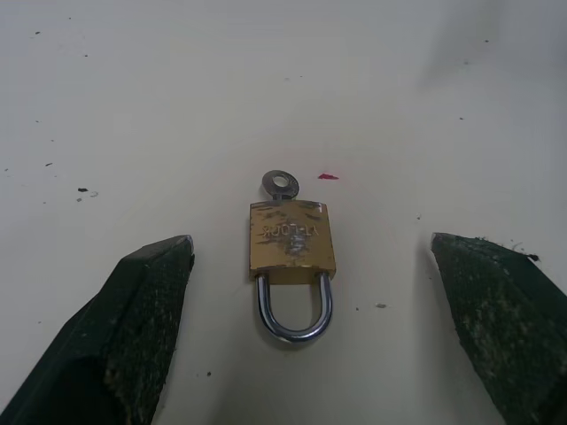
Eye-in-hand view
<question>From the camera's viewpoint, is the key at pixel (281, 184) closer in than the point at (516, 261)? (yes/no)</question>
<answer>no</answer>
<question>depth check: the point at (531, 393) vs the point at (411, 348), which is farther</question>
<answer>the point at (411, 348)</answer>
<question>i need the depth for the point at (359, 221)</question>
<answer>~11.5 cm</answer>
<question>In terms of distance to the camera, which is greater: the point at (402, 332) or the point at (403, 99)?</question>
<answer>the point at (403, 99)</answer>
<question>From this vantage point, how far off is the point at (310, 259)?</question>
<answer>~9.6 cm</answer>
<question>How far are the key at pixel (281, 184) and the point at (310, 259) from each other?</question>
<answer>~3.5 cm</answer>
